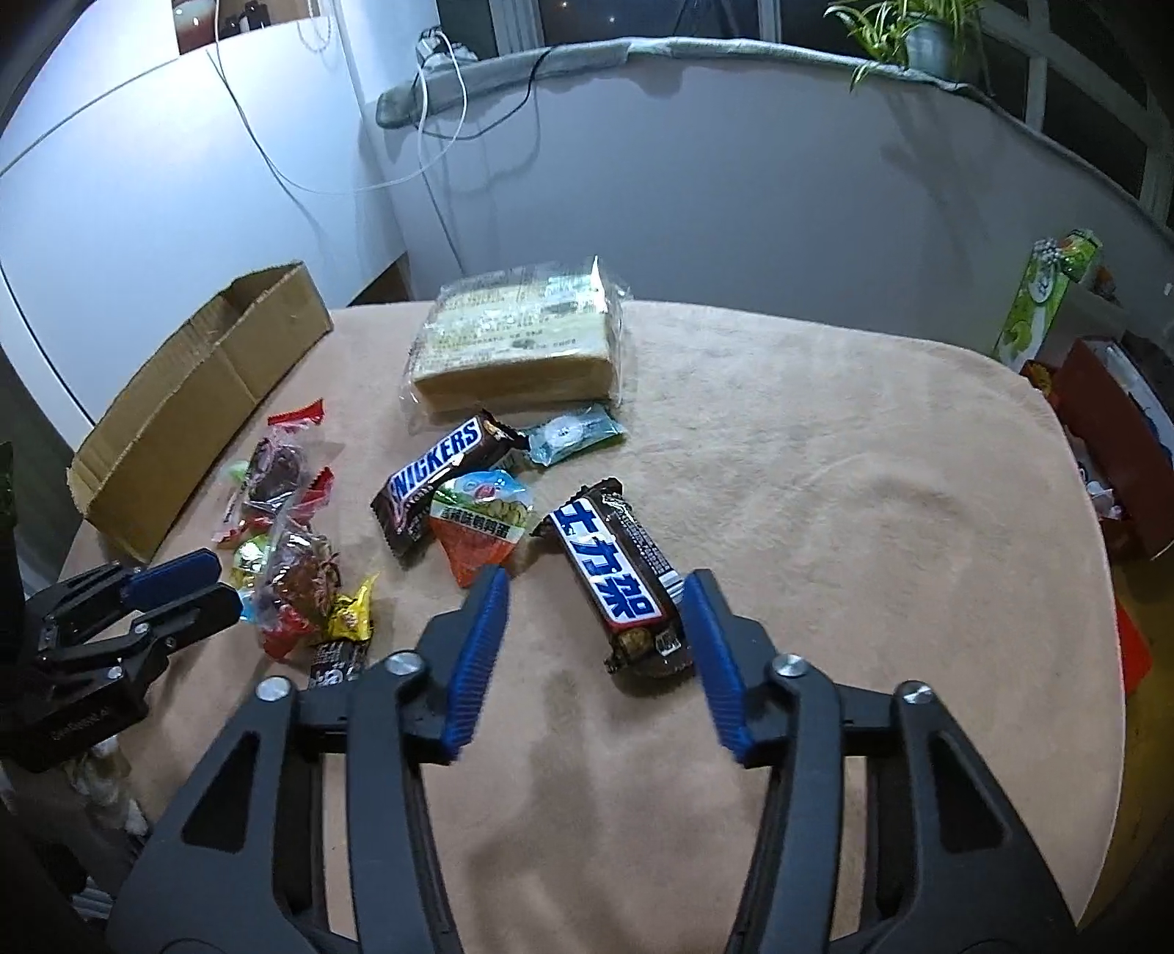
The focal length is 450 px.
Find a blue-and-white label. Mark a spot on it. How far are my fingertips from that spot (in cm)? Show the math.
Where the fingertips would meet: at (593, 589), depth ≈ 12.9 cm
Blue-and-white label: at (617, 588), depth ≈ 14.4 cm
Forward = object depth - fingertip depth = 14.4 - 12.9 = 1.5 cm
Right of the fingertips ≈ 0.8 cm
Down from the fingertips ≈ 0.4 cm
Straight-line distance = √(forward² + right² + down²) = √(1.5² + 0.8² + 0.4²) = 1.7 cm
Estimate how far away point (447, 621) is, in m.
0.093
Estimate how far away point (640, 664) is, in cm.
13.4
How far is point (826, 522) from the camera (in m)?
0.167
